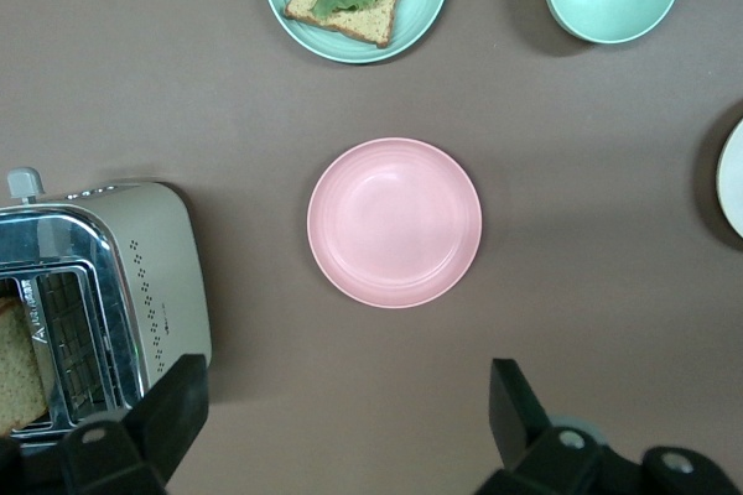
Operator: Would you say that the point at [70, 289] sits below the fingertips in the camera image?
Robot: No
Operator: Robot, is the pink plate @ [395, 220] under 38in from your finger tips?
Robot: Yes
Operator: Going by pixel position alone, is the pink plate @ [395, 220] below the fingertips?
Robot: No
